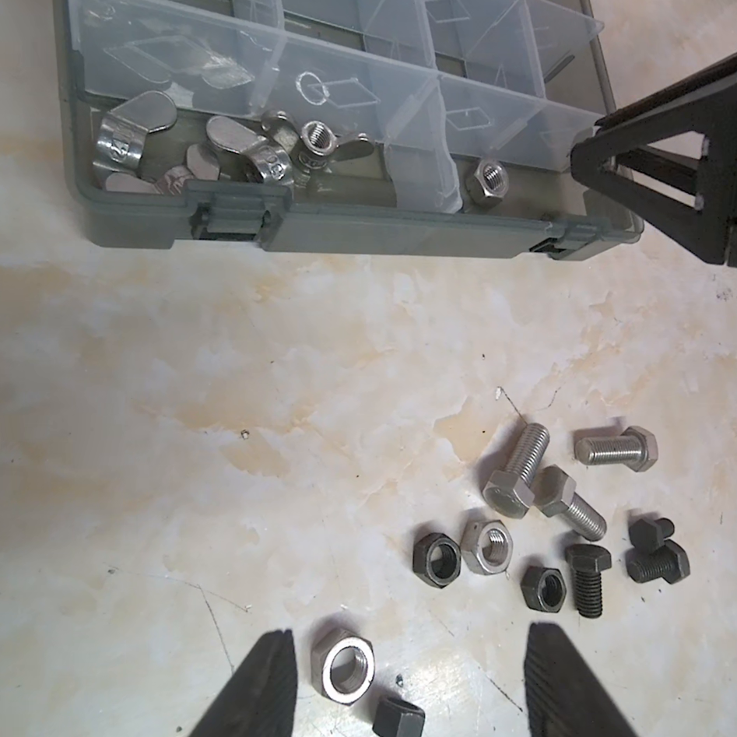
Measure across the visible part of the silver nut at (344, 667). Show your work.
True size ≈ 2.8 cm
Opposite edges: (312, 651), (372, 681)
Size in the image = √((372 − 312)² + (681 − 651)²) = 67 px
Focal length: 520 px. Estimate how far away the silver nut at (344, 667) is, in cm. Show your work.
Depth = focal length × true size ÷ size in the image = 520 × 2.8 ÷ 67 = 21.7 cm
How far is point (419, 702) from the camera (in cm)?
23.9
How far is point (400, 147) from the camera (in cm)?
27.2
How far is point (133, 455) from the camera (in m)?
0.201
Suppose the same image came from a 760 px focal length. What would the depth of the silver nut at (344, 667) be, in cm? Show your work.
Depth = focal length × true size ÷ size in the image = 760 × 2.8 ÷ 67 = 31.8 cm
